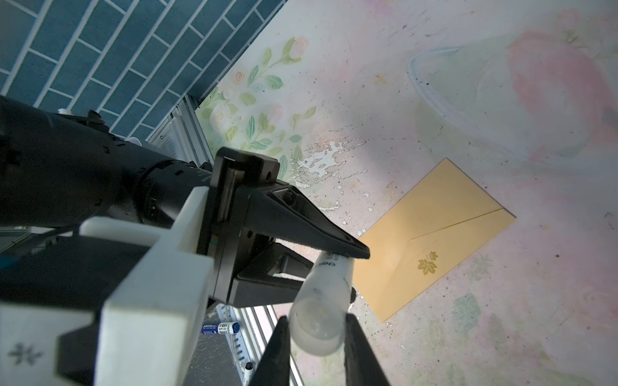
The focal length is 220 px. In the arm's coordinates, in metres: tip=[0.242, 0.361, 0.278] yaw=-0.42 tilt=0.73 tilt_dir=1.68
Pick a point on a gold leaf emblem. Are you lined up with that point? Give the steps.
Gold leaf emblem: at (427, 266)
Going straight down, the gripper lands at: (311, 326)
Gap right in the image ≈ 0.060 m
Gap up in the image ≈ -0.004 m
Image right, in the arm's axes = (cos(yaw), sin(yaw)) = (cos(-0.42), sin(-0.42)) = (0.913, -0.408)
Image up, in the arm's axes = (-sin(yaw), cos(yaw)) = (0.408, 0.913)
Move = gap right × image right + gap up × image up = 0.060 × (0.913, -0.408) + (-0.004) × (0.408, 0.913) = (0.053, -0.028) m
Target = tip + move = (0.242, 0.361) + (0.053, -0.028) = (0.295, 0.333) m
Length of the move = √(0.053² + (-0.028)²) = 0.060 m
Lined up (within 0.02 m)? 0.060 ≥ 0.02, so no
